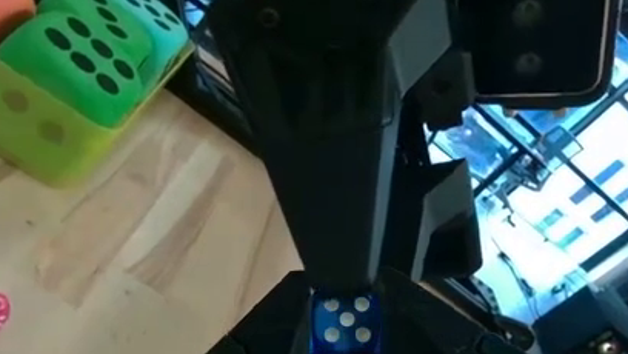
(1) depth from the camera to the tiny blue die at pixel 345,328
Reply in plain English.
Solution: It's about 9.7 cm away.
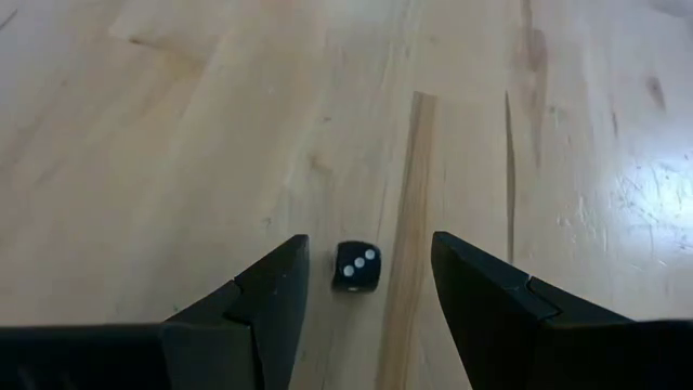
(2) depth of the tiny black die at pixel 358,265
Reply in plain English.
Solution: It's about 10.6 cm away.
